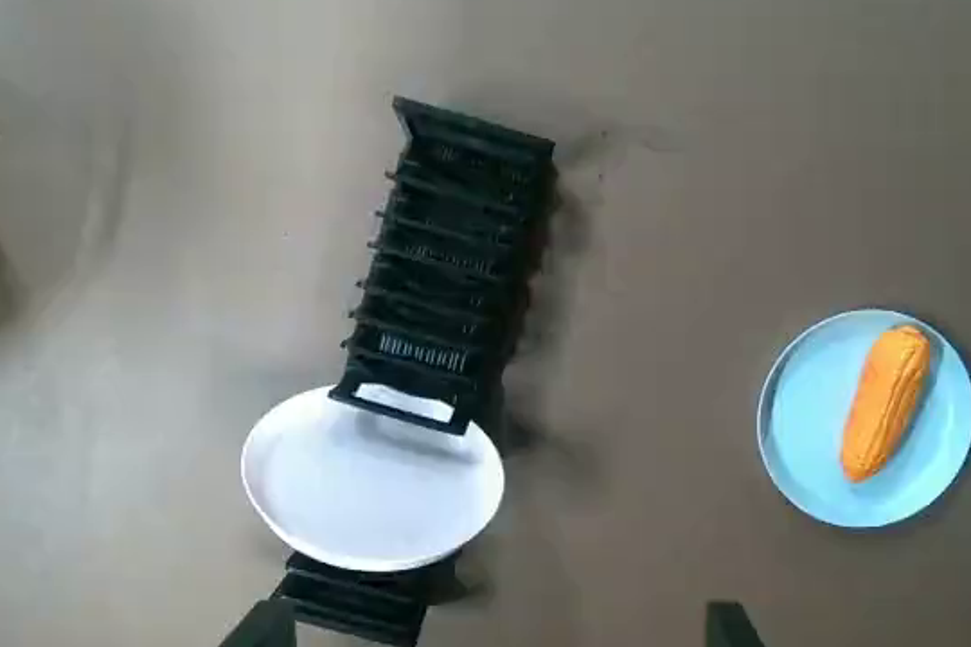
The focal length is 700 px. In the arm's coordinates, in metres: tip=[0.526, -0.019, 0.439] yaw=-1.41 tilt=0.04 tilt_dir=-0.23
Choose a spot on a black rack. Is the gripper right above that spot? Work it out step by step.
Black rack: at (459, 245)
Spot straight below the gripper: (527, 388)
Offset right in the image ≈ -0.052 m
Offset up in the image ≈ 0.118 m
Image right, in the arm's axes = (cos(yaw), sin(yaw)) = (cos(-1.41), sin(-1.41)) = (0.160, -0.987)
Image up, in the arm's axes = (-sin(yaw), cos(yaw)) = (0.987, 0.160)
Move = offset right * image right + offset up * image up = -0.052 * (0.160, -0.987) + 0.118 * (0.987, 0.160) = (0.108, 0.070) m
Target = tip + move = (0.526, -0.019) + (0.108, 0.070) = (0.634, 0.051) m
Distance to move = sqrt(0.108^2 + 0.070^2) = 0.129 m
Lined up (within 0.02 m)? 0.129 >= 0.02, so no
